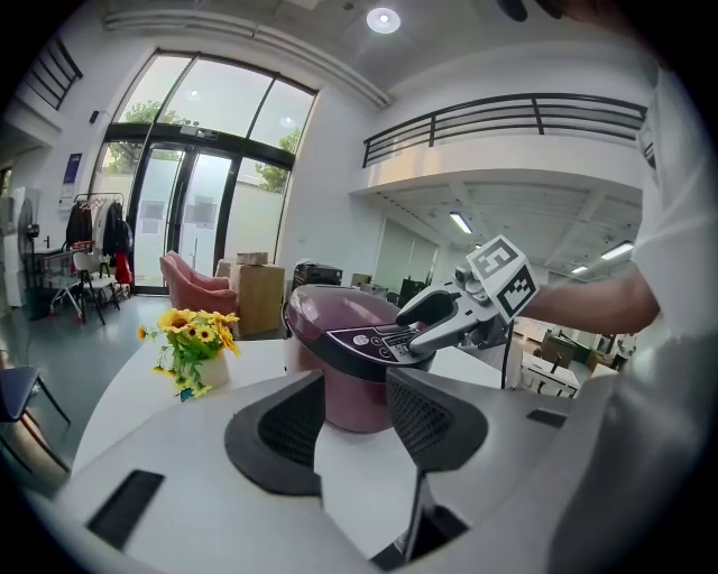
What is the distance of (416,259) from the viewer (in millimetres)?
5415

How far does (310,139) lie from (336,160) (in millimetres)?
630

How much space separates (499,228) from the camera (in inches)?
126.31

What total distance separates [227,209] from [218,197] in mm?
242

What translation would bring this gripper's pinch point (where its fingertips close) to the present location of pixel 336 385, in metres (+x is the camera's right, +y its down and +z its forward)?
(-0.033, 0.084, 0.109)

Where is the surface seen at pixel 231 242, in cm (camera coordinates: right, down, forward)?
(-205.7, -76.0, 244.5)

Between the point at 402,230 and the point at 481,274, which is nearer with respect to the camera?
the point at 481,274

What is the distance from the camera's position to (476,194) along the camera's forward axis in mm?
2315

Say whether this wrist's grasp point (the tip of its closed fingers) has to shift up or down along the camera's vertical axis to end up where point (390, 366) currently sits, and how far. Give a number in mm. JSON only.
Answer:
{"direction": "down", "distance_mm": 47}

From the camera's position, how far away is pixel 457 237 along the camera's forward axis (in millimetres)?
5098

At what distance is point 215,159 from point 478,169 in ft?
12.19

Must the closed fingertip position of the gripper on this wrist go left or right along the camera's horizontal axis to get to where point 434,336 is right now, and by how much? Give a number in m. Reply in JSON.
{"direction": "right", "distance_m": 0.095}

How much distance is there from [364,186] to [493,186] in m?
2.16

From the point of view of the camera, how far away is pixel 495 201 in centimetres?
225.2

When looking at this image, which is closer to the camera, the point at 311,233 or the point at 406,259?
the point at 311,233

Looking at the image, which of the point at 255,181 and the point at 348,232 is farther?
the point at 348,232

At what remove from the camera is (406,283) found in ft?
15.63

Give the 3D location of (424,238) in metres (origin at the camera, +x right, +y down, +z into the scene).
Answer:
(2.353, -1.652, 5.280)

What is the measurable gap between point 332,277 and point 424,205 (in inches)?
113.74

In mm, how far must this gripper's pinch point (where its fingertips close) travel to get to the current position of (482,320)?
162

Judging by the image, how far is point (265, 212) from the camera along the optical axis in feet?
8.67

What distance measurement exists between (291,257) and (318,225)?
0.77 metres

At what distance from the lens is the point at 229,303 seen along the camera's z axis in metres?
1.32

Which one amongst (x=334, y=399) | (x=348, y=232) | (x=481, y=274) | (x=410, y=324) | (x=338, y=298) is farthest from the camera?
(x=348, y=232)

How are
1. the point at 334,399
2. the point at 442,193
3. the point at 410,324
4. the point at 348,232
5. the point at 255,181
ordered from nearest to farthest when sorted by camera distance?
1. the point at 334,399
2. the point at 410,324
3. the point at 255,181
4. the point at 442,193
5. the point at 348,232

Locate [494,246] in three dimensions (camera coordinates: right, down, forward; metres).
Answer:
(0.193, -0.057, 0.191)

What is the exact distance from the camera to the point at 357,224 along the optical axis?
3.56 metres
